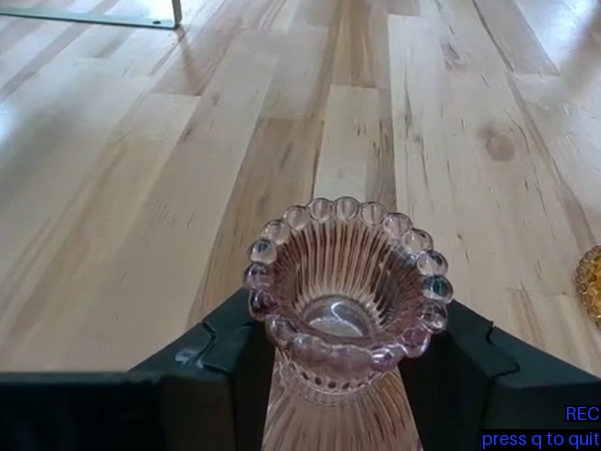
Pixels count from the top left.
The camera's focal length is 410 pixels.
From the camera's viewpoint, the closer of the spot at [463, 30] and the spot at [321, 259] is the spot at [321, 259].
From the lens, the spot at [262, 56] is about fourteen inches away.
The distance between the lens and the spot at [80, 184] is nine inches.
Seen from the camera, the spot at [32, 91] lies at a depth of twelve inches.
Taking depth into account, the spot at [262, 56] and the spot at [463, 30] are eight inches apart.
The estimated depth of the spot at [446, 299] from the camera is three inches.
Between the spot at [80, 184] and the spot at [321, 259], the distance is eight inches.
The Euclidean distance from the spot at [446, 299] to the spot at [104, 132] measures ten inches.
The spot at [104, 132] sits eleven inches from the camera.
